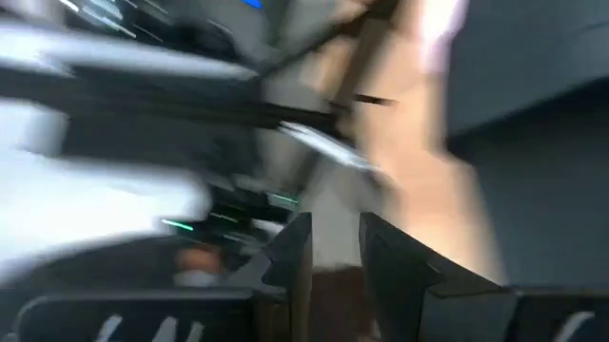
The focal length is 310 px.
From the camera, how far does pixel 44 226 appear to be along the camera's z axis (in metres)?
1.69

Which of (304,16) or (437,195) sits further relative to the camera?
(304,16)

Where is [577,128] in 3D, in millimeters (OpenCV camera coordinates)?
(140, -22, 159)

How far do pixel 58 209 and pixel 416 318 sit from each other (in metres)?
2.23

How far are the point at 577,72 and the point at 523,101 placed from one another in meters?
0.03

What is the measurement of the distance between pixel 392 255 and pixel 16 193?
232.1 centimetres

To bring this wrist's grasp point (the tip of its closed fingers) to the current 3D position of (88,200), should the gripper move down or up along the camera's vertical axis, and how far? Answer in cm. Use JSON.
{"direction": "down", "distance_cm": 15.3}

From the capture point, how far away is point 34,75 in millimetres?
368

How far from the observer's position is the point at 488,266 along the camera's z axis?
19.4 cm

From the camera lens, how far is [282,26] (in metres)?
0.74

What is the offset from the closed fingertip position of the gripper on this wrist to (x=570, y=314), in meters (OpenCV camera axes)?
(0.019, -0.002, -0.075)

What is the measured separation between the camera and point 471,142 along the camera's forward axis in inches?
8.19

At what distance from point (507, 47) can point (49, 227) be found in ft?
7.28

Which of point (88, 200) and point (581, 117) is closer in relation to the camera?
point (581, 117)

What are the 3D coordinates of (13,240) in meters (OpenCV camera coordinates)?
(-1.587, 0.372, 1.631)

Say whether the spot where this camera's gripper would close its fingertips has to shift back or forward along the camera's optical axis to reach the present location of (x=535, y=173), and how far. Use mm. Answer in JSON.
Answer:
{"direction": "forward", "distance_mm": 66}

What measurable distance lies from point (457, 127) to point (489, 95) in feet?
0.10

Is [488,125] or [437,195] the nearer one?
[488,125]

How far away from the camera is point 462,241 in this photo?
210 millimetres

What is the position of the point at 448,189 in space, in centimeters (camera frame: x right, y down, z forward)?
(10.0, 1.3, 22.2)

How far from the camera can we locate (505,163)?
0.620ft

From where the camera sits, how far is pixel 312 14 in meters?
0.62

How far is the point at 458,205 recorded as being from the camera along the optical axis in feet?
0.70

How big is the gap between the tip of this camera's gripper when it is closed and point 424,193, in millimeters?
153

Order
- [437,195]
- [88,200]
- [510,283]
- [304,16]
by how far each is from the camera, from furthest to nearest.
1. [88,200]
2. [304,16]
3. [437,195]
4. [510,283]

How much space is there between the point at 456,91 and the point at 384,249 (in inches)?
7.18

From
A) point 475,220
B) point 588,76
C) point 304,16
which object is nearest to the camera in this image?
point 588,76
